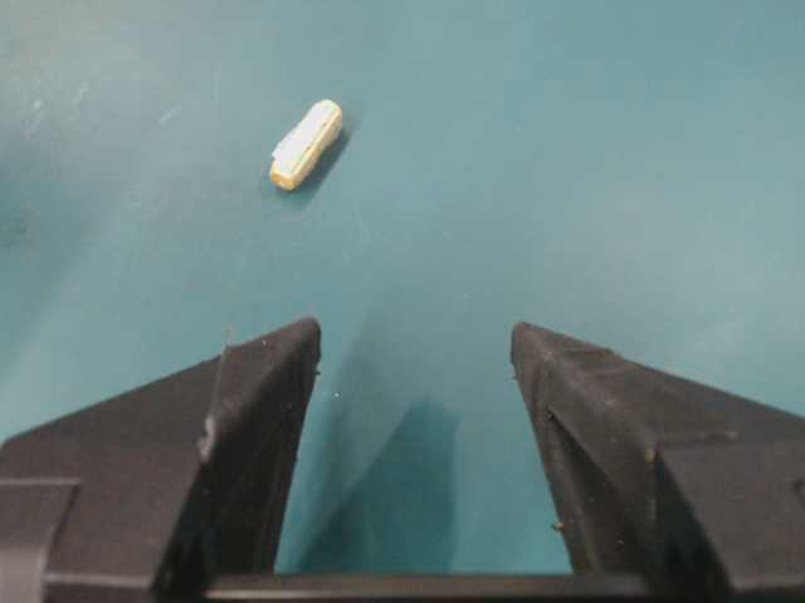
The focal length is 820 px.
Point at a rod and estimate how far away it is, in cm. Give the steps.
Location: (308, 143)
Opposite edges: (274, 185), (336, 104)
Span in pixels = sqrt((336 - 274)**2 + (185 - 104)**2) = 102 px
Actual span ~ 2.5 cm
Depth = focal length * actual span / span in pixels = 820 * 2.5 / 102 = 20.1 cm
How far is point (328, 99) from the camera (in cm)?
20.1
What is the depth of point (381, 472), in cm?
17.4
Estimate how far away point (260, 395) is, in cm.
11.7
